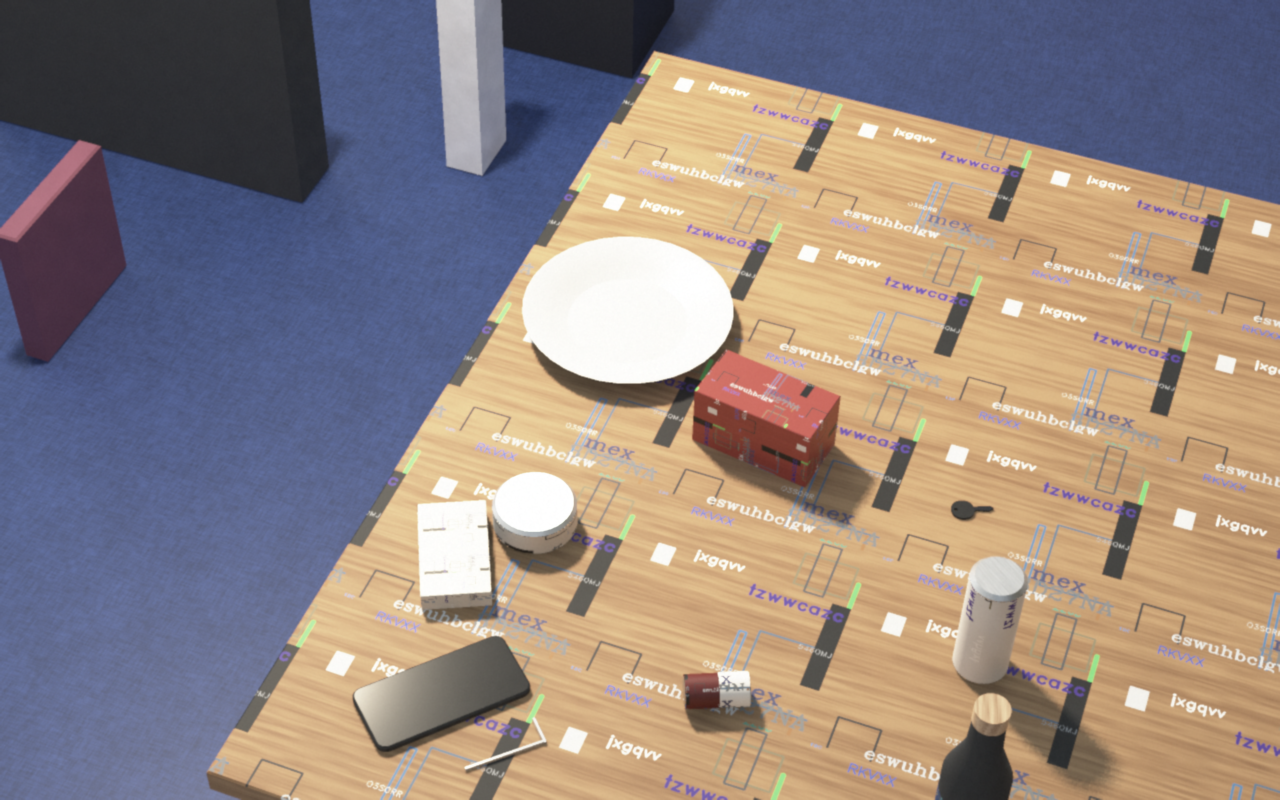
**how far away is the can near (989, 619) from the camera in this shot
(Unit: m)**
1.93m

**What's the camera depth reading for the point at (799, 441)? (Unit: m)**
2.13m

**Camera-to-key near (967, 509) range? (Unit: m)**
2.15m

